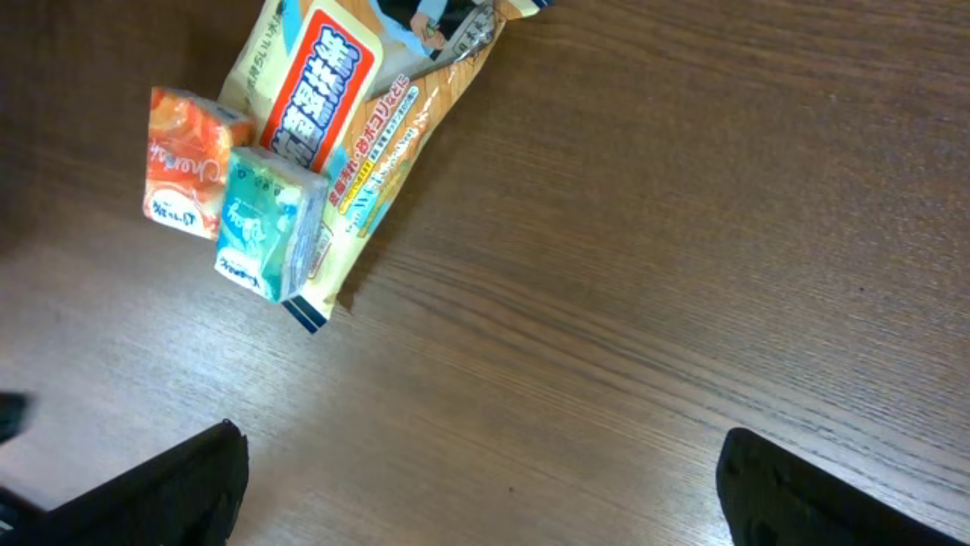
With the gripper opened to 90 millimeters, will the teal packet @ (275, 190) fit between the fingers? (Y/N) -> Y
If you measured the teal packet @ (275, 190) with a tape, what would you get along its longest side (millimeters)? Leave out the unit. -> 74
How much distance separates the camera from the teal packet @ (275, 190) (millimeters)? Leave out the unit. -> 250
